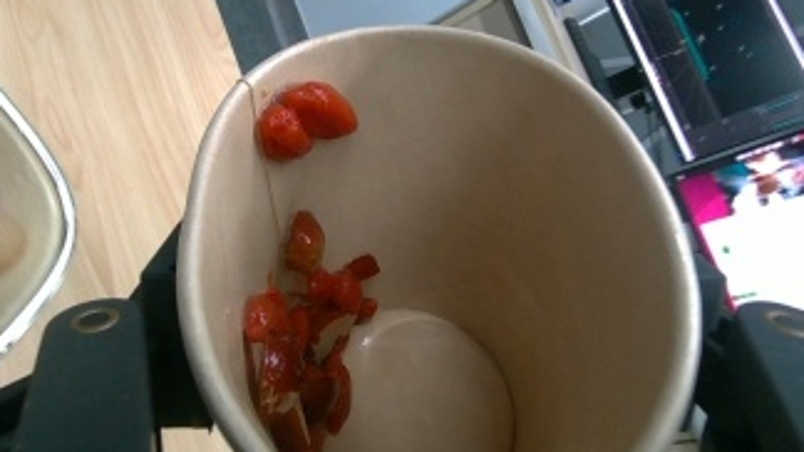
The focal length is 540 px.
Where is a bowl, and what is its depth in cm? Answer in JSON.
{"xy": [519, 358], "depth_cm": 12.9}
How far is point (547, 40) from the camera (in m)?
1.345
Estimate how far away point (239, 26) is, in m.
1.549
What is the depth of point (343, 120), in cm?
10.5
